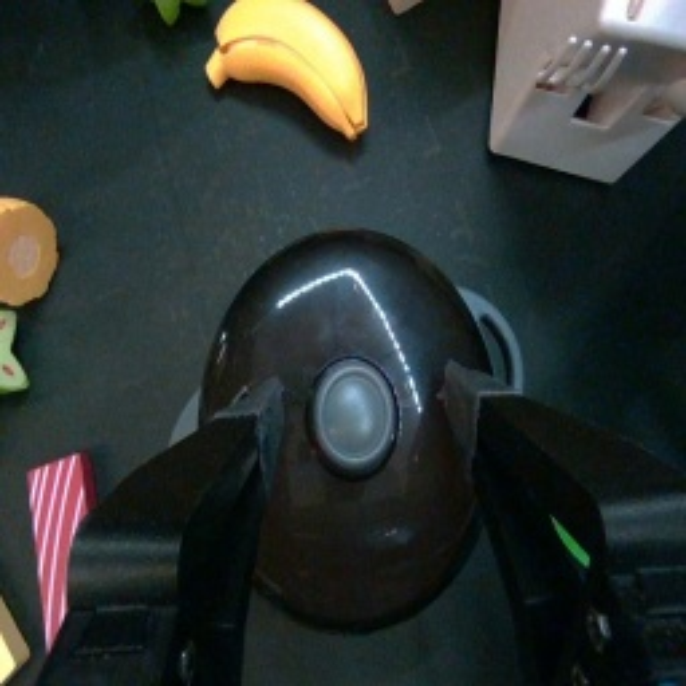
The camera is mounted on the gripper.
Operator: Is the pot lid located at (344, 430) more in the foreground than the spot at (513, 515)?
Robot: no
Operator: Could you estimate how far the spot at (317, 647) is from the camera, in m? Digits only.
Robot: 0.193
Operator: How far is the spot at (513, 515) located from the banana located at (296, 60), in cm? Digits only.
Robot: 18.7
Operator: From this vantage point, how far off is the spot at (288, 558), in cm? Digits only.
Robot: 13.6
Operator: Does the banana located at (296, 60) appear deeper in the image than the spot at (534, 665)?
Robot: yes
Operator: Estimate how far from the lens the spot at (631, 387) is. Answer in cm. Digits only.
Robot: 21.9
